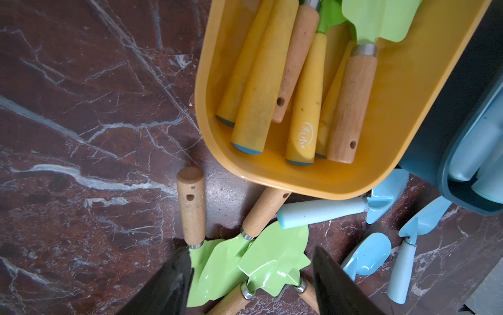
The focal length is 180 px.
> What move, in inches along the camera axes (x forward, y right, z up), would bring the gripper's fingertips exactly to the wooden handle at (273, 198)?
(3.4, 0.9, 0.4)
